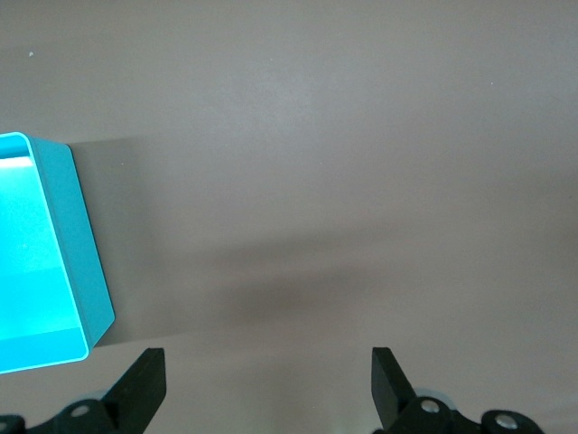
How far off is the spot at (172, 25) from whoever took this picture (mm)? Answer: 510 mm
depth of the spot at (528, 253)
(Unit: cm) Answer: 58.7 cm
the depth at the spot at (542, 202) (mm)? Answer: 571 mm
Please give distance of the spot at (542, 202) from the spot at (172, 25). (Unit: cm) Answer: 64.5 cm
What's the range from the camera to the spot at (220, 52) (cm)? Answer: 51.9 cm
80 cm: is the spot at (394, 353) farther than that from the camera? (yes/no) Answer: no
